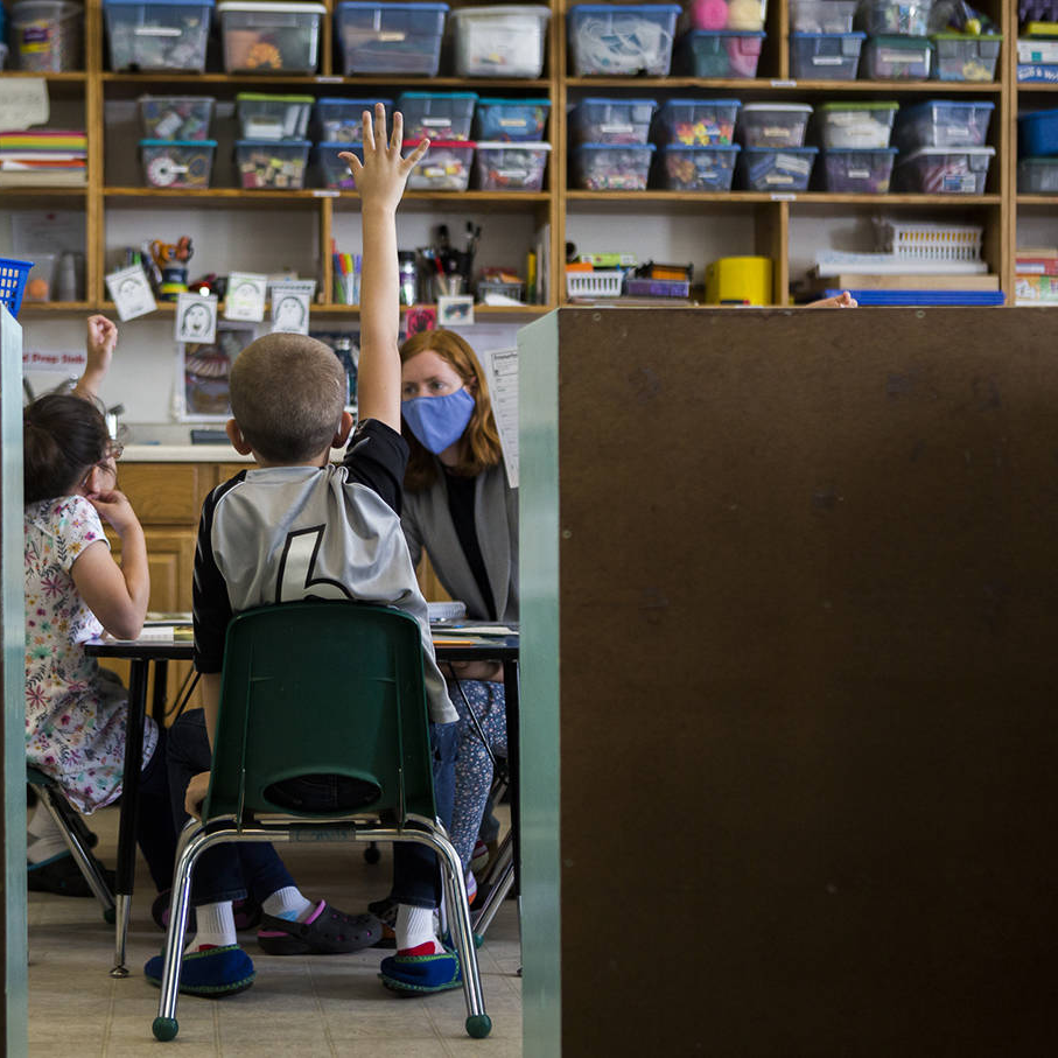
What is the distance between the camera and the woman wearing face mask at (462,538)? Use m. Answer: The depth of the woman wearing face mask at (462,538) is 3.87 m.
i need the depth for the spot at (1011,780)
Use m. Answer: Relative to the camera, the spot at (1011,780) sits at a depth of 2.53 m.
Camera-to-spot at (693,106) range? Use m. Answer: The depth at the spot at (693,106) is 5.49 m.
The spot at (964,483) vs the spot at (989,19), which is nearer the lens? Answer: Of the two, the spot at (964,483) and the spot at (989,19), the one nearest the camera is the spot at (964,483).
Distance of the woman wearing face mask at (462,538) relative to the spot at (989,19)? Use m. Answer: Measured in 3D, the distance from the spot at (989,19) to the woman wearing face mask at (462,538) is 2.72 m.
